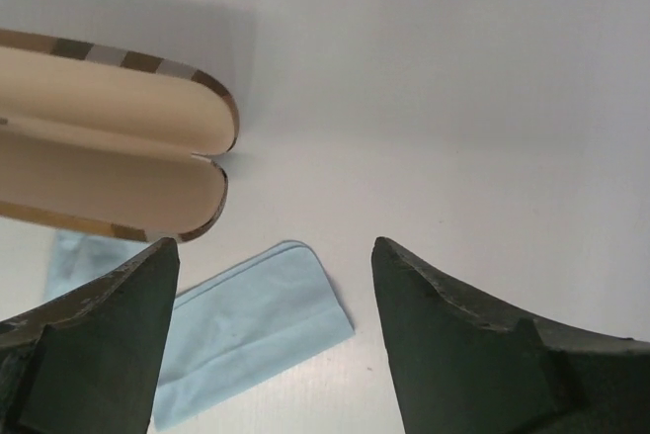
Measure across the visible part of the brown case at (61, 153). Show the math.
Actual span ≈ 8.5 cm
Edge pixels: (49, 224), (82, 41)
Span in pixels = √((82 - 49)² + (224 - 41)²) = 186 px
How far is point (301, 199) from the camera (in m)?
0.240
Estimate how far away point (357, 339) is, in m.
0.247
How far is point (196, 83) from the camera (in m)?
0.183
